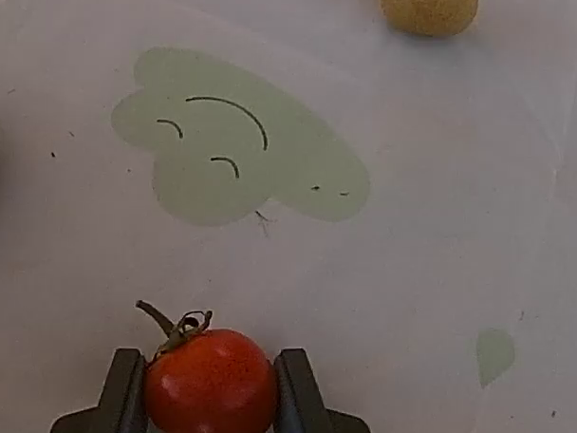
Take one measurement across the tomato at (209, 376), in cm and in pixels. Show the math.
Real span ≈ 2.5 cm
Opposite edges: (146, 383), (273, 370)
Span in the image = sqrt((273 - 146)^2 + (383 - 370)^2) = 128 px
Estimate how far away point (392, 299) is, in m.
0.13
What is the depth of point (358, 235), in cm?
13.4
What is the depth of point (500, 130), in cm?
14.3
